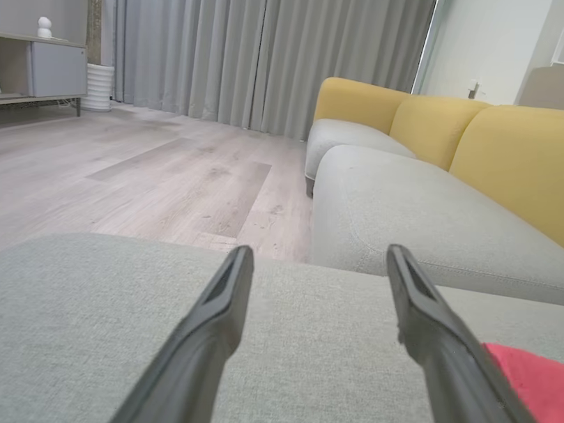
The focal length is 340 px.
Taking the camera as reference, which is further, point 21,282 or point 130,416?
point 21,282

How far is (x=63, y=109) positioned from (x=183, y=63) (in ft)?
3.939

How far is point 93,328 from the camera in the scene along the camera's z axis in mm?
253

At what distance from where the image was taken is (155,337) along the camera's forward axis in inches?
9.83

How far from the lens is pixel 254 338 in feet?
0.851

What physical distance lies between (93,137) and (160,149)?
39.4cm

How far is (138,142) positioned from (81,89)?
708mm

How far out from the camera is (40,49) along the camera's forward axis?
212.4 centimetres

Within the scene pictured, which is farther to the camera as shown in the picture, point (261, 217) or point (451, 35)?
point (451, 35)

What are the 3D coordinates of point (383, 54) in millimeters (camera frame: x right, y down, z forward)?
(992, -1540, 3301)

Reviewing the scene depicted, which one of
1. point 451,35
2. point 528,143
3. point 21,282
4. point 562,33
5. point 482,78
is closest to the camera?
point 21,282

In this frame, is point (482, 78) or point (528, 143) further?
point (482, 78)

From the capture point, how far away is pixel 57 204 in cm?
126.3

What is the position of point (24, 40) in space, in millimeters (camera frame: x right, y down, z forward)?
(-1424, -952, 2016)

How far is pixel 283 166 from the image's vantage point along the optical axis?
238.8cm

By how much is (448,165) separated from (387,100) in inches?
47.06

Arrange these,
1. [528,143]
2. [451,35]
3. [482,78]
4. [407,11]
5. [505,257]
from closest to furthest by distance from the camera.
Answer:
[505,257], [528,143], [482,78], [451,35], [407,11]

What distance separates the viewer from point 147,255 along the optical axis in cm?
37.8

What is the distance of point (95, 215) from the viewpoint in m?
1.232

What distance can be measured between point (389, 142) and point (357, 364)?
75.27 inches

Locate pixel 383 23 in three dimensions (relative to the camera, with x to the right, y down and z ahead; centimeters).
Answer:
(96.1, -179.5, 322.2)

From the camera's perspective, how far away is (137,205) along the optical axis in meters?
1.370

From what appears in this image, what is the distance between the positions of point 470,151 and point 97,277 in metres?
1.480
